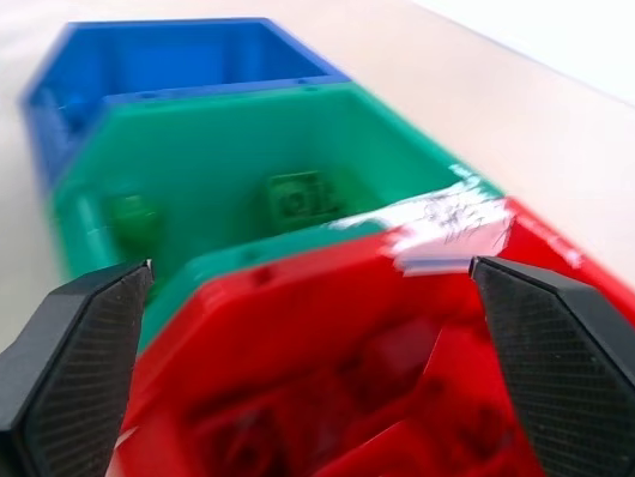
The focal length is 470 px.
Q: Work out how far point column 493, row 56 is from the camera's viewpoint.
A: Around 616 millimeters
Q: Work out how far point column 600, row 430 is from the camera's viewpoint.
A: Around 66 millimeters
Q: Work out how far point column 367, row 200 is from the camera's viewpoint.
A: Around 267 millimeters
Q: Work out how far point column 290, row 68 is from the camera's viewpoint.
A: Around 320 millimeters
